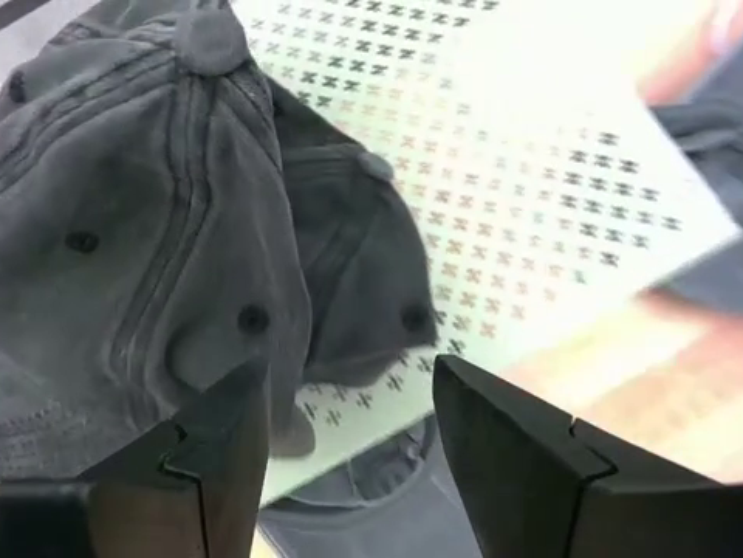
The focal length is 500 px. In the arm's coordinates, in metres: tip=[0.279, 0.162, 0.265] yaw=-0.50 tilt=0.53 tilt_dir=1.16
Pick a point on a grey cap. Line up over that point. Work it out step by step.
Grey cap: pixel (146, 265)
Where the gripper would land: (343, 372)
Gap right in the picture ≈ -0.053 m
Gap up in the picture ≈ 0.028 m
Picture right, in the arm's axes = (cos(yaw), sin(yaw)) = (cos(-0.50), sin(-0.50)) = (0.878, -0.479)
Picture up, in the arm's axes = (-sin(yaw), cos(yaw)) = (0.479, 0.878)
Move = gap right × picture right + gap up × picture up = -0.053 × (0.878, -0.479) + 0.028 × (0.479, 0.878) = (-0.033, 0.050) m
New position = tip + move = (0.279, 0.162) + (-0.033, 0.050) = (0.246, 0.212) m
Length of the move = √((-0.033)² + 0.050²) = 0.060 m
Lined up already (within 0.02 m)? 0.060 ≥ 0.02, so no
